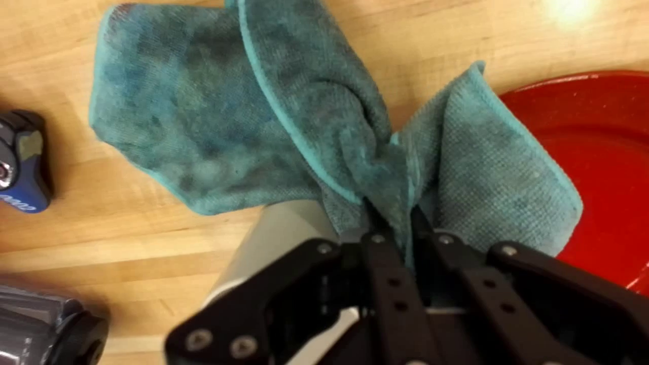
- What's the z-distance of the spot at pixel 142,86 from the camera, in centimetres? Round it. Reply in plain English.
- The spot at pixel 142,86 lies at roughly 25 centimetres from the camera.
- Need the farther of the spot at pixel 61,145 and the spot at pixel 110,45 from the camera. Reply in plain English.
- Comparing the spot at pixel 110,45 and the spot at pixel 61,145, the more distant object is the spot at pixel 61,145.
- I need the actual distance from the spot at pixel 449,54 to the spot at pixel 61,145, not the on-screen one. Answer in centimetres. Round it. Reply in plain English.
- The actual distance between the spot at pixel 449,54 and the spot at pixel 61,145 is close to 30 centimetres.
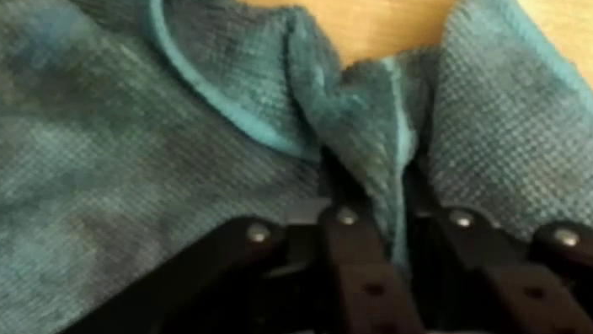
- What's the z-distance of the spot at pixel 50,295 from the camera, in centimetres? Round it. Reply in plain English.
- The spot at pixel 50,295 lies at roughly 17 centimetres from the camera.
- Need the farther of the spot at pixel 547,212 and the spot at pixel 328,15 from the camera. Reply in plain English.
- Comparing the spot at pixel 328,15 and the spot at pixel 547,212, the more distant object is the spot at pixel 328,15.
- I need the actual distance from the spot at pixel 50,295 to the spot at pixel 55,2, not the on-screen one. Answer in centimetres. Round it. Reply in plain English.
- The actual distance between the spot at pixel 50,295 and the spot at pixel 55,2 is close to 8 centimetres.
